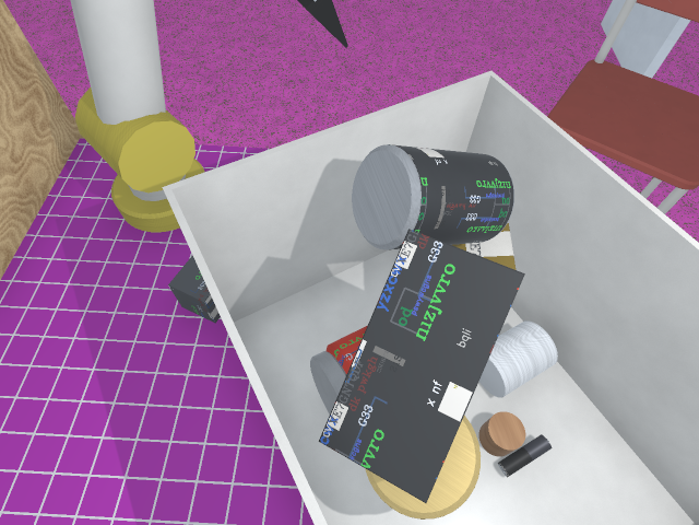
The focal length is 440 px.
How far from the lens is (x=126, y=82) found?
42.5 cm

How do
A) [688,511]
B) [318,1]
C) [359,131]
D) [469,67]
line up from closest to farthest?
[359,131] < [688,511] < [318,1] < [469,67]

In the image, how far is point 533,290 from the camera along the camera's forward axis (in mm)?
466

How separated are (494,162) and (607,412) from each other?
28.6 cm

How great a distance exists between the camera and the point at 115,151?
45.4 centimetres

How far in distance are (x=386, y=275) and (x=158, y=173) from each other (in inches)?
11.22

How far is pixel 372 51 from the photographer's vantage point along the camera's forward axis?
2.263 metres

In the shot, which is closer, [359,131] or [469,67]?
[359,131]

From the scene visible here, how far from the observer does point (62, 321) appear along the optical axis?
49.3 centimetres

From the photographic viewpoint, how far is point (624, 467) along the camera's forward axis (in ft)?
1.386

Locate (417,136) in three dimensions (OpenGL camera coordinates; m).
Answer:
(0.063, 0.116, -0.409)

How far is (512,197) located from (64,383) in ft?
1.534

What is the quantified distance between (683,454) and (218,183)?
44.5 cm

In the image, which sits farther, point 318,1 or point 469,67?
point 469,67

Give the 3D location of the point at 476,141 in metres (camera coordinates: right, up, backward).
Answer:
(0.129, 0.123, -0.450)

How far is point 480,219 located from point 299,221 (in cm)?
16.8

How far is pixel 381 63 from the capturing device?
2.208 meters

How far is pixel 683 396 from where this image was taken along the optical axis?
35.4cm

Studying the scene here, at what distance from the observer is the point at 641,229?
0.326 m

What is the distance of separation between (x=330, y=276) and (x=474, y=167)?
0.248m

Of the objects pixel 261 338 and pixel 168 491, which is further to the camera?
pixel 261 338

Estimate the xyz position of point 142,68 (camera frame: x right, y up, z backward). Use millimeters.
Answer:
(-199, 186, -425)

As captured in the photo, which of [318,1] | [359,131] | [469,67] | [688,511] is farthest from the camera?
[469,67]
